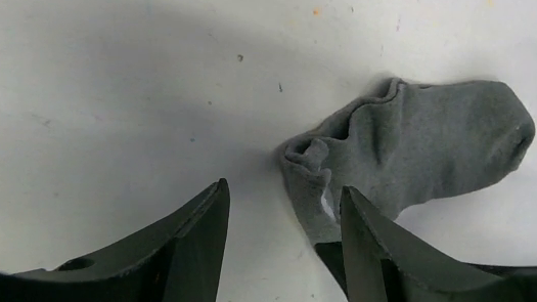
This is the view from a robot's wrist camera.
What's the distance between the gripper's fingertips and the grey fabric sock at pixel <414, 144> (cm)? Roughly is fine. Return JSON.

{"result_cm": 13}

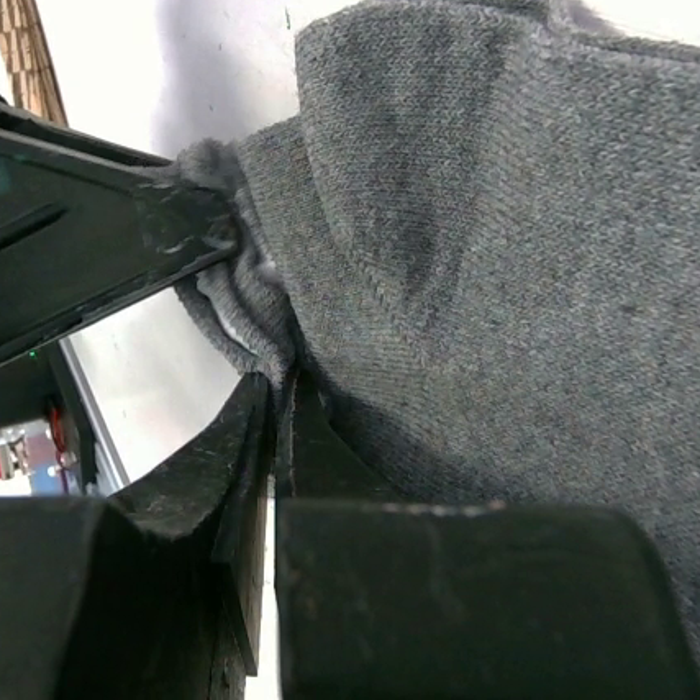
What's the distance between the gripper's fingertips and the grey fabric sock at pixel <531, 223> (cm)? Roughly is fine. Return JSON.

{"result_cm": 8}

